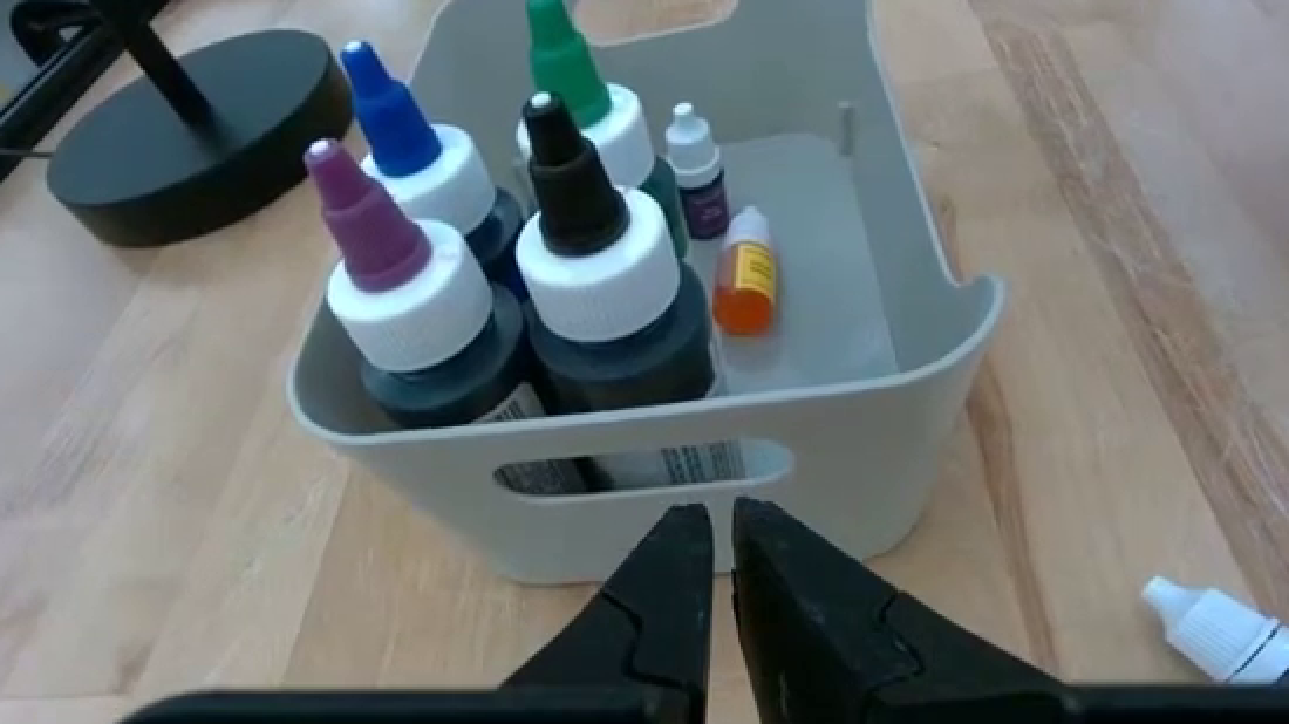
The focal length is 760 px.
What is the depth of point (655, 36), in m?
0.267
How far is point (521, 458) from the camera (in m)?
0.145
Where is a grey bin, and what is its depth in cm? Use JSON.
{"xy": [896, 305], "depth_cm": 21.9}
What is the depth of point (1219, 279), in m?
0.218
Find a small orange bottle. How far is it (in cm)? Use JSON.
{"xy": [744, 296], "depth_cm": 23.1}
